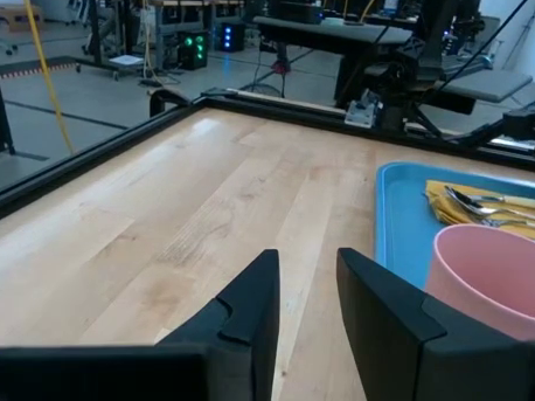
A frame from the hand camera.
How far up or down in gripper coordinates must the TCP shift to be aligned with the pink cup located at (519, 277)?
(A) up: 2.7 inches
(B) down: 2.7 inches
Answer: B
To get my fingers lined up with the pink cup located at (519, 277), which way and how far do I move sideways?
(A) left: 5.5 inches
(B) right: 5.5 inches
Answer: B
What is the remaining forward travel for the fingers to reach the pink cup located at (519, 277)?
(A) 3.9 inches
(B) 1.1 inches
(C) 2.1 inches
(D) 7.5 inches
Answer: A
